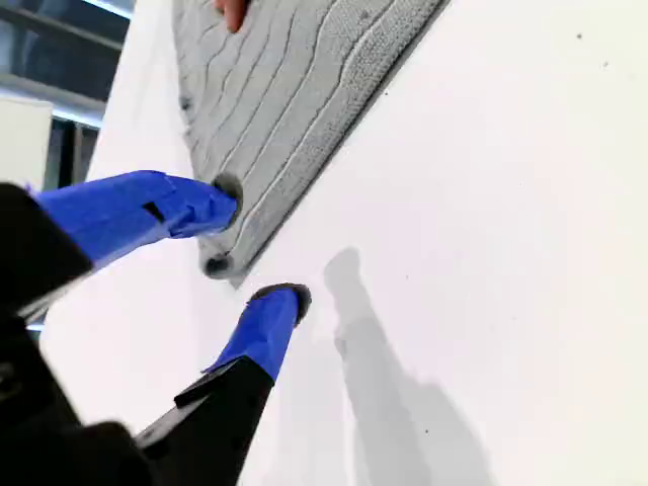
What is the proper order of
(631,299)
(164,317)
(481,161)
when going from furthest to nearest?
(164,317) > (481,161) > (631,299)

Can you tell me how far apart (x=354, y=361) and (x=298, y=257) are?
49 millimetres

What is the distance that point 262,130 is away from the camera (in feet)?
0.675

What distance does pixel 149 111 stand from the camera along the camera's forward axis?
0.405m

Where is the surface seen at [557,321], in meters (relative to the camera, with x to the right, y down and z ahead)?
(0.046, 0.016, 0.092)

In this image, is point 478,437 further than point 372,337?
No

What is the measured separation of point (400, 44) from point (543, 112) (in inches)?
2.13

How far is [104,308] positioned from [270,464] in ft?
1.076

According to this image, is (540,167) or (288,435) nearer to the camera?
(540,167)

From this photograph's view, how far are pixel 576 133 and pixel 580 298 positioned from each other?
33mm

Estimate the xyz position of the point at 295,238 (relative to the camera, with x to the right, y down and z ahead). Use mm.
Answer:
(-13, -2, 178)

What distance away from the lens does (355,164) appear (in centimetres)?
15.1

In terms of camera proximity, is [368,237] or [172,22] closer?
[368,237]

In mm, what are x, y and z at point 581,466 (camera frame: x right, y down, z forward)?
(47, 42, 85)

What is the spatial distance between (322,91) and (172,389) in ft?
0.628

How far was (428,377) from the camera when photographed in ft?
0.385

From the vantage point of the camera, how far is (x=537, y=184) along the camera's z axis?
9.8cm

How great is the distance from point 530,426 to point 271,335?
6.1 cm

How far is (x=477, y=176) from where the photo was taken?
111mm

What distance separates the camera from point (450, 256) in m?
0.116

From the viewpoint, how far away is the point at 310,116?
0.173m

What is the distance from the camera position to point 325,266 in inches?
6.28

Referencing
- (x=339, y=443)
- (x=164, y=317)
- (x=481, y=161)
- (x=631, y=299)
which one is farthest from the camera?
(x=164, y=317)
